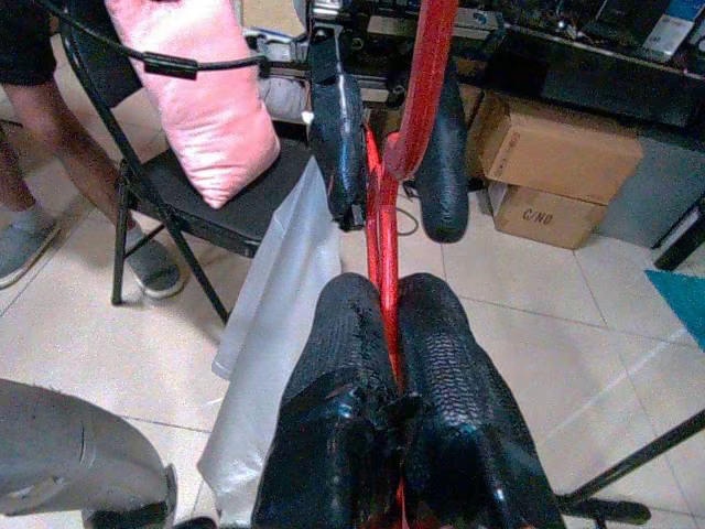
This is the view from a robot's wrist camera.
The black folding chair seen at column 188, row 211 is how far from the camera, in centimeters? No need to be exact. 85 cm
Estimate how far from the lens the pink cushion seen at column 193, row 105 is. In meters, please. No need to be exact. 0.82 m
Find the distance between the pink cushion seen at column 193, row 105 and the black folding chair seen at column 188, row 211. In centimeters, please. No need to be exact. 20 cm
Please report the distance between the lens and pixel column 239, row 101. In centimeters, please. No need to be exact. 88 cm
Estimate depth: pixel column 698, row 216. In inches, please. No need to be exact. 58 in
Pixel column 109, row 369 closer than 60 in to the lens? yes
